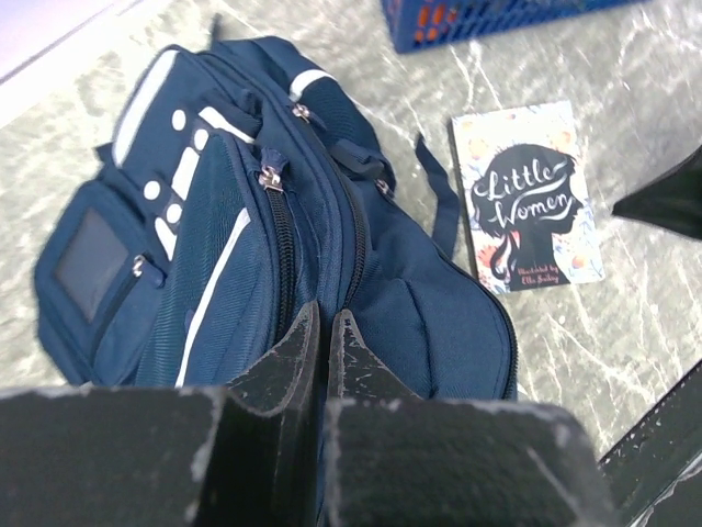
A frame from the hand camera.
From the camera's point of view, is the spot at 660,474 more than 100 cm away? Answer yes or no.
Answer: no
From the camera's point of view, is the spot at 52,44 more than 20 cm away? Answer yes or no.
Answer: yes
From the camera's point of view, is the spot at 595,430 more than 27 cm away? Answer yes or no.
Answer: yes
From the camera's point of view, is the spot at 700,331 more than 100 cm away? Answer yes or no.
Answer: no
